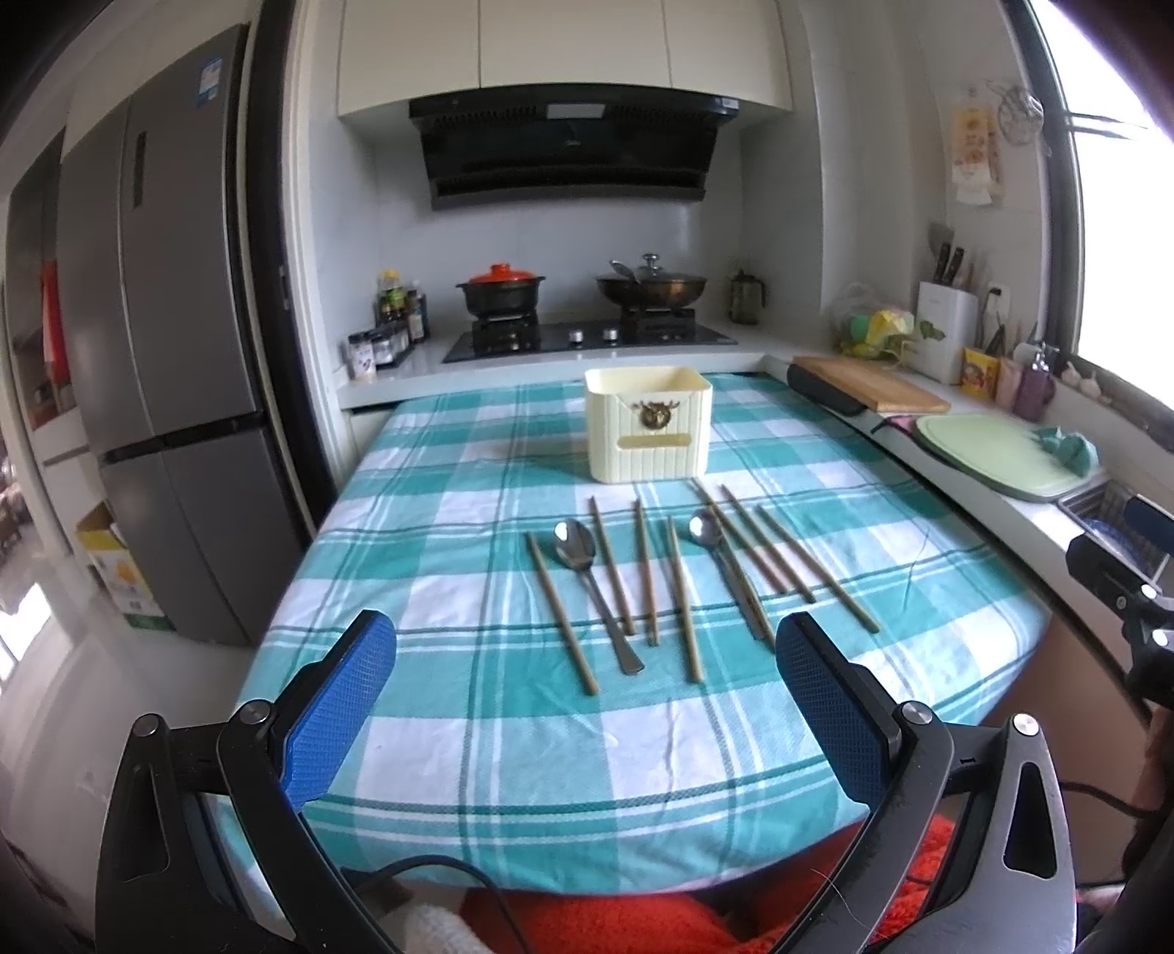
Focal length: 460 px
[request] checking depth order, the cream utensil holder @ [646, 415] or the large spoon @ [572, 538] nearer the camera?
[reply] The large spoon
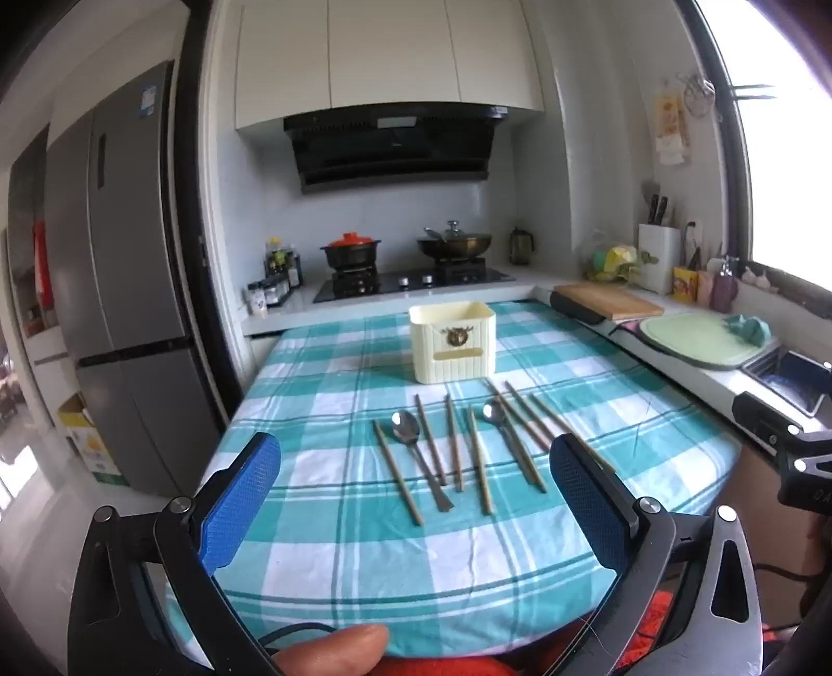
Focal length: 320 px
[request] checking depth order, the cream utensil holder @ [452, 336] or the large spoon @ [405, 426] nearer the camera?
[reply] The large spoon
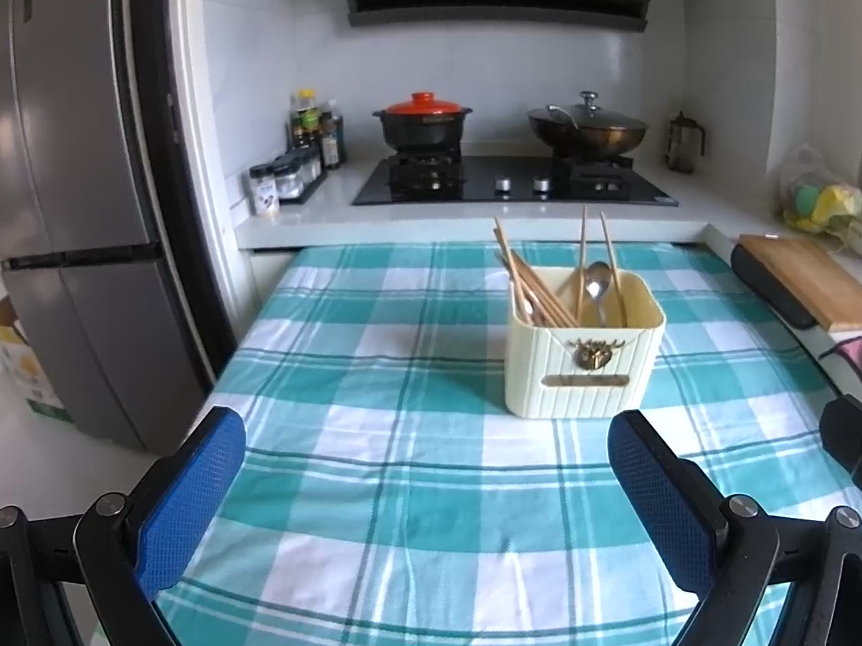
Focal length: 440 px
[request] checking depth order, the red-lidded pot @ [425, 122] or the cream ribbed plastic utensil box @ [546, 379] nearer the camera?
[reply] The cream ribbed plastic utensil box
